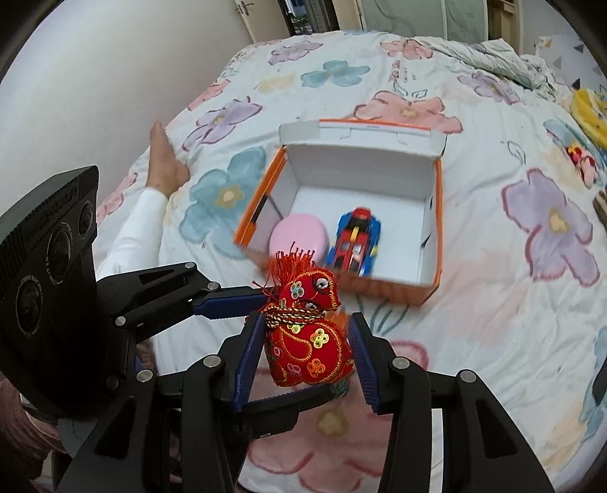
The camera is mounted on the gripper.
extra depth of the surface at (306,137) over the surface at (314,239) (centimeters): 9
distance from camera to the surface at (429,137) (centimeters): 36
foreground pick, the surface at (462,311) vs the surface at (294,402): surface at (294,402)
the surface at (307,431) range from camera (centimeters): 24
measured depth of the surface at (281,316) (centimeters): 11
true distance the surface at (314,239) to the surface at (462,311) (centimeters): 21
